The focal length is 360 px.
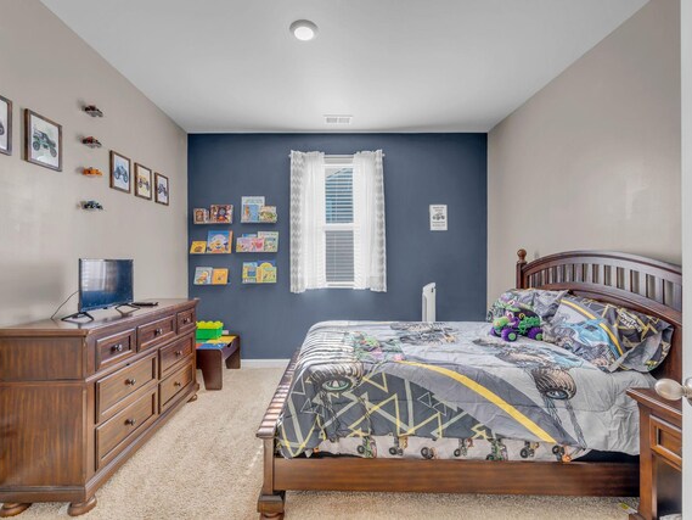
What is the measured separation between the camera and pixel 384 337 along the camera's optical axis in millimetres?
2610

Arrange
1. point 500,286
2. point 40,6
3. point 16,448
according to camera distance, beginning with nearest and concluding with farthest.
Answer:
point 16,448 → point 40,6 → point 500,286

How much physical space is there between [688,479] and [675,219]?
1.74m

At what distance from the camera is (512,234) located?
380cm

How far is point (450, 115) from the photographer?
3760mm

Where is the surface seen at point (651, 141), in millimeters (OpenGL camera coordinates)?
(1768, 685, -2188)

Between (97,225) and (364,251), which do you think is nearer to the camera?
(97,225)

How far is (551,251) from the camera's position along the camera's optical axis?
3.18 metres

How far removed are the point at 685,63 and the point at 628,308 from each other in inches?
70.2

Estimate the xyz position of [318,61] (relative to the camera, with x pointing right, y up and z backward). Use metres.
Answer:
(-0.21, 1.48, -2.71)

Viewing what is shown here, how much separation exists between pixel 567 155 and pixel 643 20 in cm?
94

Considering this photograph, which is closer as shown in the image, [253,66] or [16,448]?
[16,448]

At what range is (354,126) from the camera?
3982 mm

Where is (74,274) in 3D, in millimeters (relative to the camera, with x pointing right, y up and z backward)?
(-1802, -97, -2334)

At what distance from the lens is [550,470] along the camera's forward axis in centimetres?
184

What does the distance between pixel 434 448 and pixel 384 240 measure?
261 centimetres

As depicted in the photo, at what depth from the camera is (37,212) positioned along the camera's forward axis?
6.68ft

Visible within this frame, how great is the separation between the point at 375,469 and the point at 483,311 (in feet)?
9.56

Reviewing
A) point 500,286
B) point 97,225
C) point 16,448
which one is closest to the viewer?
point 16,448

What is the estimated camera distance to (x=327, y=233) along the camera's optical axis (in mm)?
4283

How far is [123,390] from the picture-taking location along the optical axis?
2.10 m

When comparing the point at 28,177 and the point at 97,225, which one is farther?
the point at 97,225

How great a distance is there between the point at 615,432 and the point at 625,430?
0.18 feet
